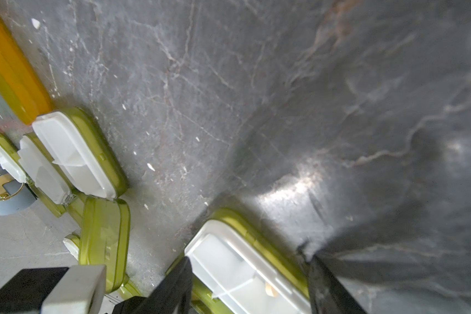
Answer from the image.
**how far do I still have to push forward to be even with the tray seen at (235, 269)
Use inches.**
0.4 inches along the approach axis.

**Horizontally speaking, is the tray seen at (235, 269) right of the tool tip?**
no

